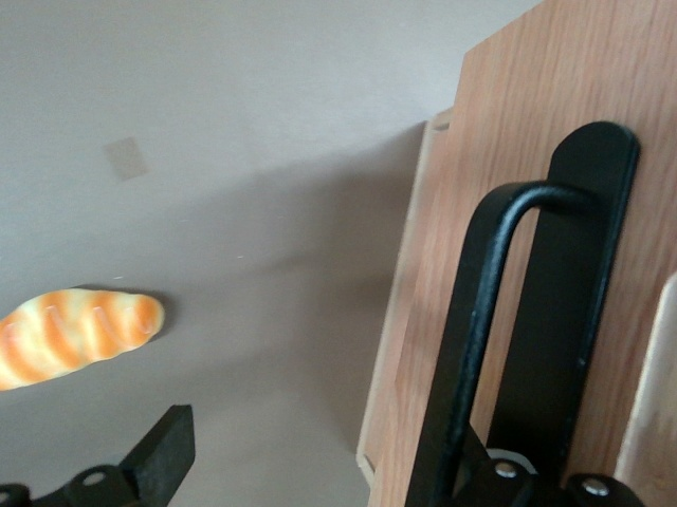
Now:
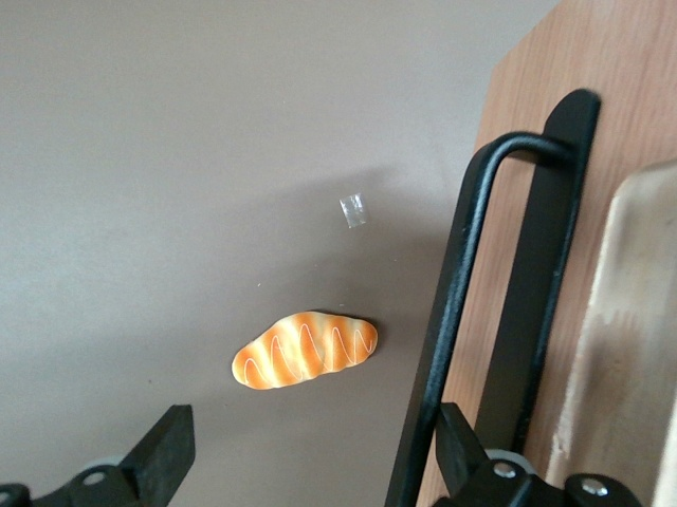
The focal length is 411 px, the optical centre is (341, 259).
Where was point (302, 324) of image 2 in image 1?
[46, 307]
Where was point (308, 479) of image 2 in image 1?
hidden
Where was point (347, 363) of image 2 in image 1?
[120, 348]
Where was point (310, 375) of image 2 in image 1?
[68, 367]
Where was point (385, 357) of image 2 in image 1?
[180, 335]
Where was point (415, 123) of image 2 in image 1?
[199, 46]
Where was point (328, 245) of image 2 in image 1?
[92, 204]
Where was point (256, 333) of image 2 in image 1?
[1, 318]
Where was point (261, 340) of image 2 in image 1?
out of view
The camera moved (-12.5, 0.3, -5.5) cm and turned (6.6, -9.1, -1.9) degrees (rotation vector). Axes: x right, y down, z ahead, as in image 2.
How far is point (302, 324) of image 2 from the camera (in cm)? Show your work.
Same point in image 1: (46, 307)
Lens distortion: small
With the camera's turn undone = (46, 307) rotated by (-6.6, 9.1, 1.9) degrees = (129, 341)
Shift in x = 129 − 302 = -173 px
Pixels from centre = 129 − 341 = -212 px
Depth = (focal length × move right − pixels from centre × move ahead) / shift = (411 × (-12.5) − (-212) × (-5.5)) / (-173) = (-5137.5 − 1166) / (-173) = -6303.5 / (-173) = 36.4 cm
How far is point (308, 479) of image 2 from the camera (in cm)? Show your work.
Same point in image 1: hidden, so can't triangulate
Estimated depth ≈ 40.0 cm
